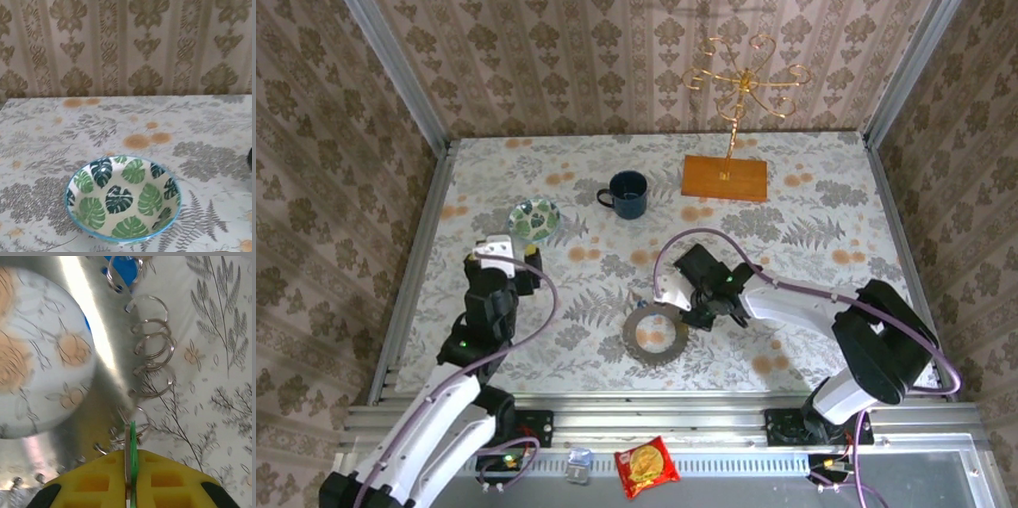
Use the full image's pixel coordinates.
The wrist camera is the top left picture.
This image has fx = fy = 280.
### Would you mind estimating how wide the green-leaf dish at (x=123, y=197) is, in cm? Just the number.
12.1

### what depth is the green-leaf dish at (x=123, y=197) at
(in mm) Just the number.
347

